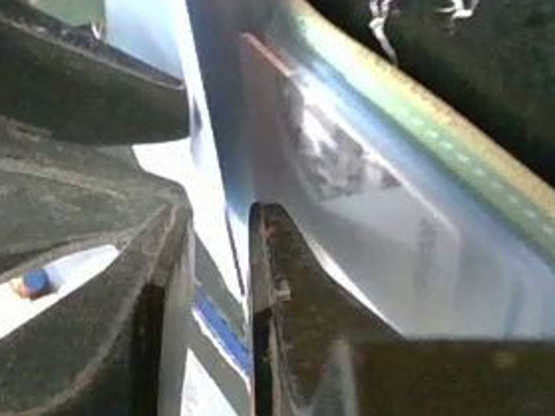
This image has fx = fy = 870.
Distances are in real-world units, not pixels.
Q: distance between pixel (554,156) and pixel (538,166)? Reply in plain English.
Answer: Somewhere around 0.4 centimetres.
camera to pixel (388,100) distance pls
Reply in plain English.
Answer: 12.0 centimetres, roughly.
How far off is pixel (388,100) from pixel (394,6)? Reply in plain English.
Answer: ~1.3 centimetres
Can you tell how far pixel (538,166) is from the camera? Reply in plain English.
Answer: Depth: 10.8 centimetres.
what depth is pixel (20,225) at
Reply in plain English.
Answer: The depth is 17.2 centimetres.
